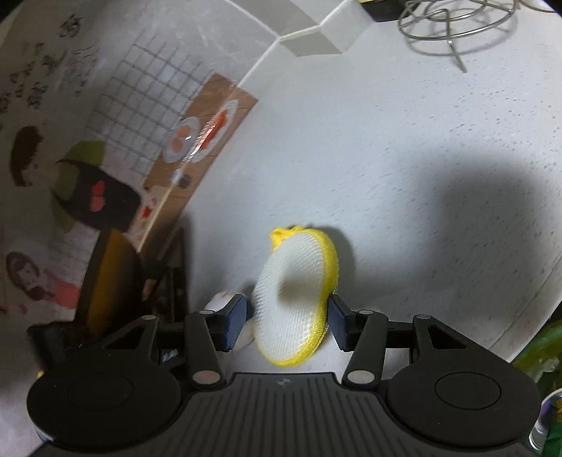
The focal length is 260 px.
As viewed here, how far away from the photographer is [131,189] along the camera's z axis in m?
0.547

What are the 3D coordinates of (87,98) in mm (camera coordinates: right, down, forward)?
(-422, -304, 385)

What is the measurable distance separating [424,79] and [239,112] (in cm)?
42.1

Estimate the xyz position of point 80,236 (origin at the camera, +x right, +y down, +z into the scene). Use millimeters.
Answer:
(-550, -8, 553)

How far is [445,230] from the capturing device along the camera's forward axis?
5.70 inches

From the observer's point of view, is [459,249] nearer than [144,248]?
Yes

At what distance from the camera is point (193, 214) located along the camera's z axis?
533 mm

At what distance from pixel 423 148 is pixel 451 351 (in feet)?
0.548

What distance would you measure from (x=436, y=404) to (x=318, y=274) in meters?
0.117

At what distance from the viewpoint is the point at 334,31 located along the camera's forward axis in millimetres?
308

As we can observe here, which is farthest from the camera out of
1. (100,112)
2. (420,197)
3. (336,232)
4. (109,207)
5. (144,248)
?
(144,248)

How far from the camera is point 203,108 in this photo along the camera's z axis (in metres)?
0.505

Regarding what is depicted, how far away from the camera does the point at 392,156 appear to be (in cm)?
19.8

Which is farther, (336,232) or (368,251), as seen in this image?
(336,232)

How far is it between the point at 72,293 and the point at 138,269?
52.5 cm

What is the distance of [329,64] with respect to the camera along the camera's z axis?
347 millimetres

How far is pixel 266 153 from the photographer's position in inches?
14.72
